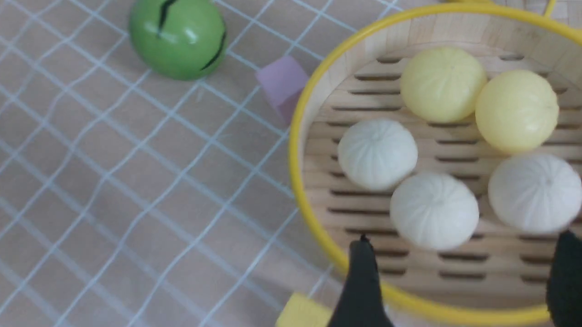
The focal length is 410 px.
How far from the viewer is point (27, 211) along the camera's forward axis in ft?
1.242

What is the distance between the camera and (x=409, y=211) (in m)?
0.245

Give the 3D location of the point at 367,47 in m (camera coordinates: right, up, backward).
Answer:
(0.055, 0.084, -0.301)

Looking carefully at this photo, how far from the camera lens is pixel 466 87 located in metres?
0.264

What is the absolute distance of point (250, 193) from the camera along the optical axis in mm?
332

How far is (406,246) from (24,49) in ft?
1.435

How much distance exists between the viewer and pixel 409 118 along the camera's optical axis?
0.976 ft

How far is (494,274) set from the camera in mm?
244

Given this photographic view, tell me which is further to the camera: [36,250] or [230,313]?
[36,250]

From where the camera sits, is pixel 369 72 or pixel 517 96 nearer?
pixel 517 96

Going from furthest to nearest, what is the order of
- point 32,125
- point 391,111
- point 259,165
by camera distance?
1. point 32,125
2. point 259,165
3. point 391,111

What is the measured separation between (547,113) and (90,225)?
0.351m

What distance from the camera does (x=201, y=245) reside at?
328 millimetres

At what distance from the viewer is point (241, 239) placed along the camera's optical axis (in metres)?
0.322

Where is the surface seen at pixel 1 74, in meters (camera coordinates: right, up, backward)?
(-0.305, 0.094, -0.445)

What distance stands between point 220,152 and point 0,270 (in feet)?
0.726

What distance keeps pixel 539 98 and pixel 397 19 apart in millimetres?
104

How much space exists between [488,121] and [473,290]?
0.105 m

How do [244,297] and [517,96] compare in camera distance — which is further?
[244,297]

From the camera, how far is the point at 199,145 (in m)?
0.357

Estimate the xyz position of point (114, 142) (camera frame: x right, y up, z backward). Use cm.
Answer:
(-15.9, 1.9, -37.9)

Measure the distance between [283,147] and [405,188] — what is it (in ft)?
0.388

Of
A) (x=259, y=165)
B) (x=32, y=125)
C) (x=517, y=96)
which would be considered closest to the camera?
(x=517, y=96)
